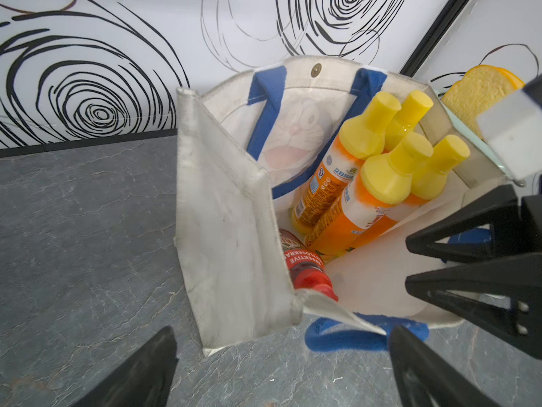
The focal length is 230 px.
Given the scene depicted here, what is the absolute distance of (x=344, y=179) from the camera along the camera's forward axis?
0.28 meters

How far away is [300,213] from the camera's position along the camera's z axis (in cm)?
37.0

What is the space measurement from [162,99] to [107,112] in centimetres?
9.0

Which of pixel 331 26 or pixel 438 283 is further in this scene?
pixel 331 26

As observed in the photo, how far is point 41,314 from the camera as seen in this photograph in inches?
10.52

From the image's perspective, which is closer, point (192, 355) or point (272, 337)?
point (192, 355)

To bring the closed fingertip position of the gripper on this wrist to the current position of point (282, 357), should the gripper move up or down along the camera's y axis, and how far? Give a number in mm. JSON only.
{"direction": "down", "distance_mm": 140}

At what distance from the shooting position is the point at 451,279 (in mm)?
139

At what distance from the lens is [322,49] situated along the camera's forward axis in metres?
0.50

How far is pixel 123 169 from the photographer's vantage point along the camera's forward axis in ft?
1.25

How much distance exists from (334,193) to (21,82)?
1.484 ft

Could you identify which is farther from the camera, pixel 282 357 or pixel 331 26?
pixel 331 26

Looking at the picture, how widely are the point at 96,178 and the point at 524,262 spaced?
47.8 cm

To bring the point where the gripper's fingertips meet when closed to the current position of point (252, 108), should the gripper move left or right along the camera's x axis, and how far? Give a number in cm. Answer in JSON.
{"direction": "left", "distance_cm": 2.2}

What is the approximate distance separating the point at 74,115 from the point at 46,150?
6.6 cm

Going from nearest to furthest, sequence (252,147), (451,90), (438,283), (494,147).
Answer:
(494,147)
(438,283)
(252,147)
(451,90)

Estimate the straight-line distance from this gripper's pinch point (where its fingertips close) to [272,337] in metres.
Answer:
0.25

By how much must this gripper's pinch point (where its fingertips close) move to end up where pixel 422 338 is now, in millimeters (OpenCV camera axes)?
(83, 21, 31)

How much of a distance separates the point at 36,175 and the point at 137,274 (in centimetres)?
20.5

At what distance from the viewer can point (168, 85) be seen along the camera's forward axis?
0.42m

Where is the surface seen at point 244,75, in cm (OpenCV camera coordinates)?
(-2.2, -10.0, 19.1)

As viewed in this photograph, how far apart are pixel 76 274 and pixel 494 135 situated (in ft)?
1.35

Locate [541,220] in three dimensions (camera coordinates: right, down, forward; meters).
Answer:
(0.161, 0.009, 0.126)

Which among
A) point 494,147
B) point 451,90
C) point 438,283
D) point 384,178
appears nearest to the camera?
point 494,147

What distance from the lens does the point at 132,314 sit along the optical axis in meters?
0.29

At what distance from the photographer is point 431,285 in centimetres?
15.1

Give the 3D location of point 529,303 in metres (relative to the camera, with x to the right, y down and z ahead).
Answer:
(0.137, 0.049, 0.112)
